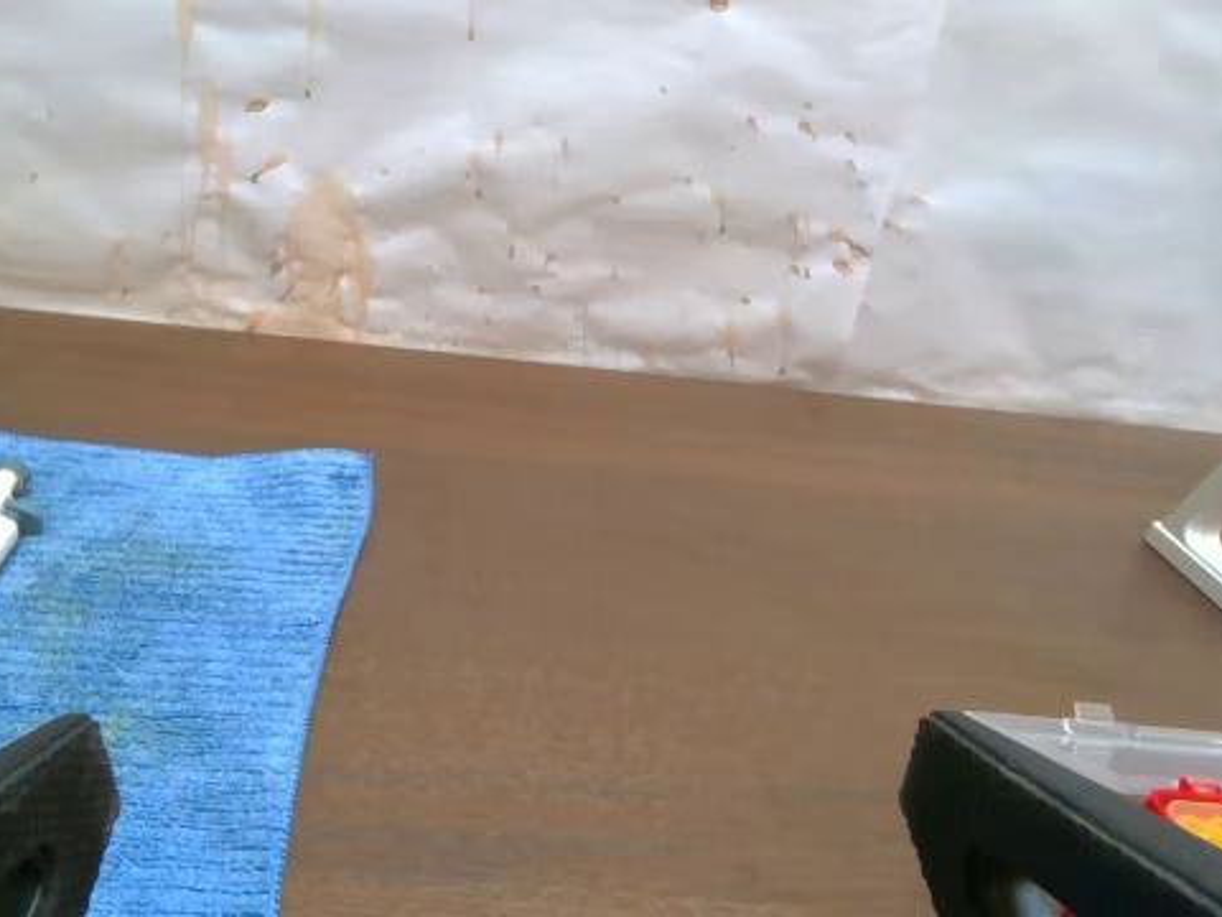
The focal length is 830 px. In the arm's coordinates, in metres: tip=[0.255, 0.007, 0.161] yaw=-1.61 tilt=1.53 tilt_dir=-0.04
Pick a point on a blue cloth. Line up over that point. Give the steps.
Blue cloth: at (154, 615)
Spot straight below the gripper: below the picture
Offset right in the picture ≈ -0.136 m
Offset up in the picture ≈ 0.192 m
Picture right, in the arm's axes = (cos(yaw), sin(yaw)) = (cos(-1.61), sin(-1.61)) = (-0.039, -0.999)
Picture up, in the arm's axes = (-sin(yaw), cos(yaw)) = (0.999, -0.039)
Move = offset right × picture right + offset up × picture up = -0.136 × (-0.039, -0.999) + 0.192 × (0.999, -0.039) = (0.197, 0.128) m
Goal = tip + move = (0.255, 0.007) + (0.197, 0.128) = (0.452, 0.135) m
Length of the move = √(0.197² + 0.128²) = 0.235 m
Lined up already (within 0.02 m)? 0.235 ≥ 0.02, so no
